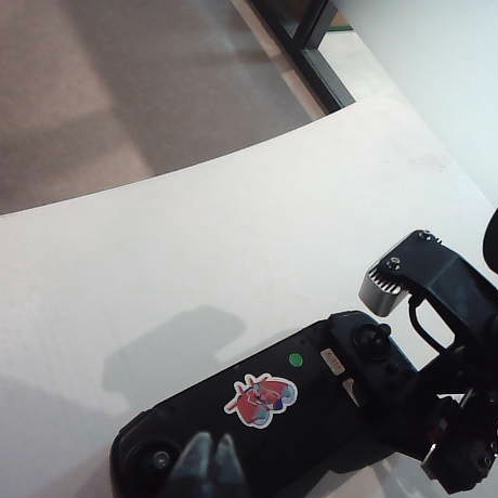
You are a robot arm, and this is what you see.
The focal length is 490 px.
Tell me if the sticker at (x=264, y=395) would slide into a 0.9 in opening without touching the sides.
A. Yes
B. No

B

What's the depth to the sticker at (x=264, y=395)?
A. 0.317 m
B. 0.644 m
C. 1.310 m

A

